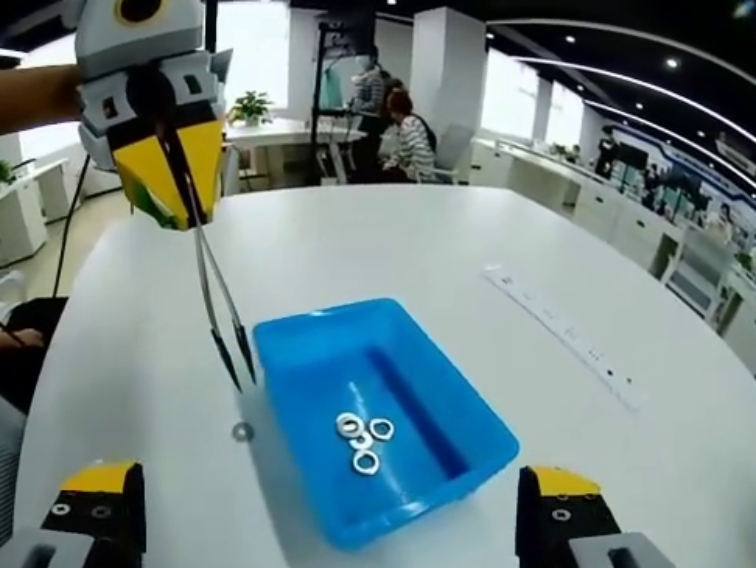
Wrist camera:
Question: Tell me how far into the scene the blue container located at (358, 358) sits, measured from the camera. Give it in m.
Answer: Approximately 0.287 meters.

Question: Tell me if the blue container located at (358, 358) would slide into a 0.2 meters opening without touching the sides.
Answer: Yes.

